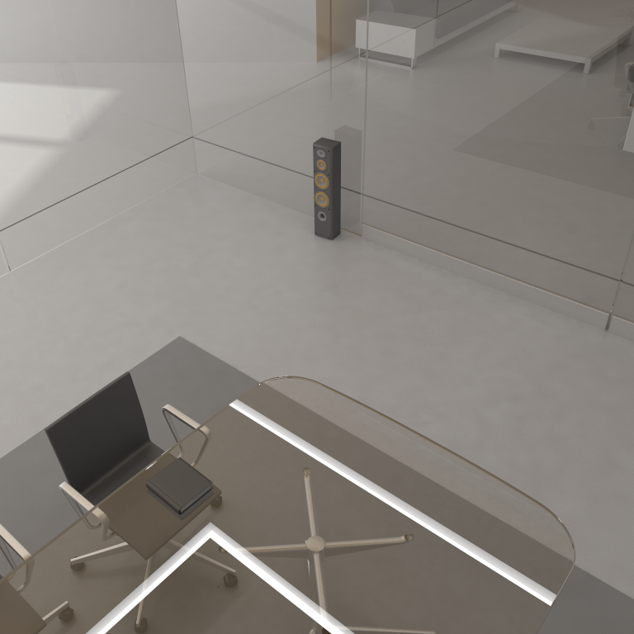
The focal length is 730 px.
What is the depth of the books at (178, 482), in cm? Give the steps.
Edges: (161, 469), (198, 501)
True span ≈ 17.3 cm
Apparent span = √((198 - 161)² + (501 - 469)²) = 49 px
Depth = focal length · true span / apparent span = 730 · 17.3 / 49 = 257.7 cm
